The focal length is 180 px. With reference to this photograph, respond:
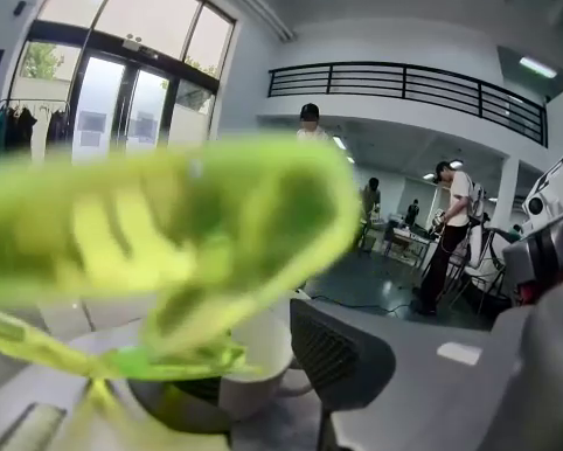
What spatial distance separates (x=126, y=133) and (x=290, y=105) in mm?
3264

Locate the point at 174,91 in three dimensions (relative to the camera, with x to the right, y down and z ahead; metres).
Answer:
(-1.802, -2.334, 2.226)

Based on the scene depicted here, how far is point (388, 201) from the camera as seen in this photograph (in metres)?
6.924

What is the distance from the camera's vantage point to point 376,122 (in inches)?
111.25

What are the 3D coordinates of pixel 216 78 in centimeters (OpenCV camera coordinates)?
(-125.0, -301.1, 276.3)

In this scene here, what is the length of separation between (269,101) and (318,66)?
1391 millimetres

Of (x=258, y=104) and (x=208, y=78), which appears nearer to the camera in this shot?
(x=208, y=78)

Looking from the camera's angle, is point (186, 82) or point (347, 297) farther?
point (186, 82)

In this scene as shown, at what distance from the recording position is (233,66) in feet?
8.889

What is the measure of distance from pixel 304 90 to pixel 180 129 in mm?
2771

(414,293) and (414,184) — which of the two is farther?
(414,184)

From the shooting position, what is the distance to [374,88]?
2.681 metres

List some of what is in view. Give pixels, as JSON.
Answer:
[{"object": "cup", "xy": [247, 379]}]

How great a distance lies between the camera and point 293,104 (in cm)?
338.3

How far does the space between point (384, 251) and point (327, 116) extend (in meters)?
2.872

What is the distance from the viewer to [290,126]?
4.601m

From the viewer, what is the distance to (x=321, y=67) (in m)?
3.008

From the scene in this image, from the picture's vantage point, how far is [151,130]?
2208 millimetres
